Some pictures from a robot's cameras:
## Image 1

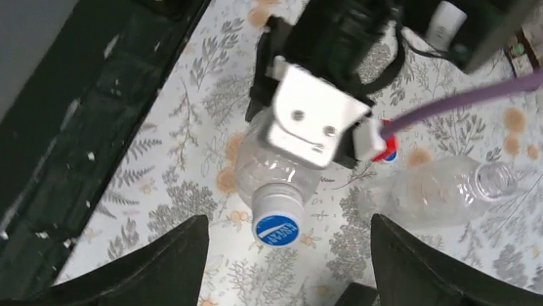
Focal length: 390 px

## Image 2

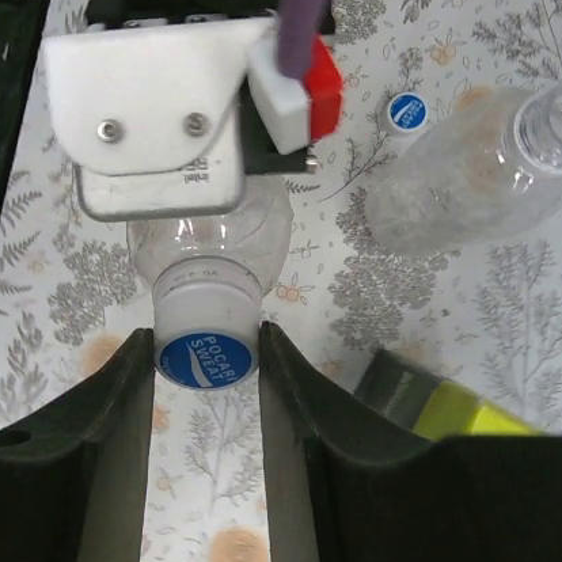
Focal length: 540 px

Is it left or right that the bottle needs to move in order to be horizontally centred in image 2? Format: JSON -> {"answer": "left"}
